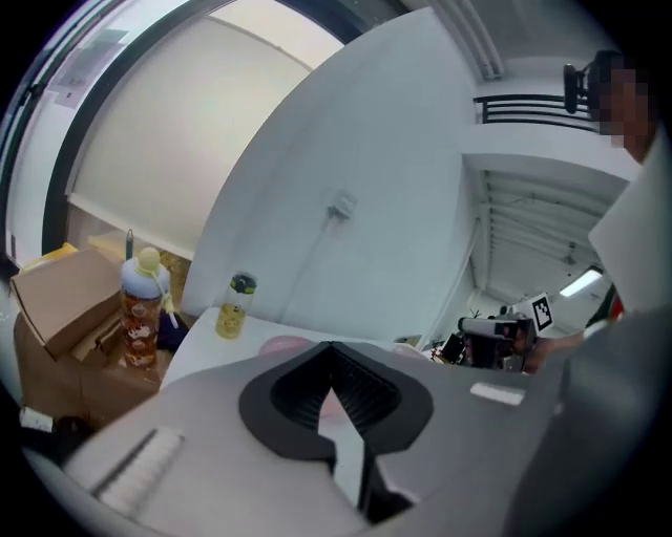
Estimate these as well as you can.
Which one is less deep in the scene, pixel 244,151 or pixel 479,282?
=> Pixel 244,151.
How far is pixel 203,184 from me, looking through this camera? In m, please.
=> Around 0.515 m.
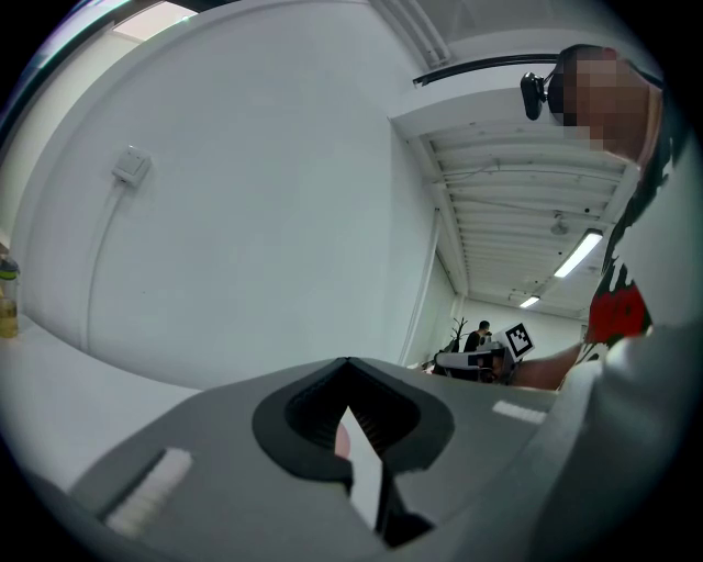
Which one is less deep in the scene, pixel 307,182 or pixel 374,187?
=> Pixel 307,182.
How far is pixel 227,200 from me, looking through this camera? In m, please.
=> Around 0.392 m.
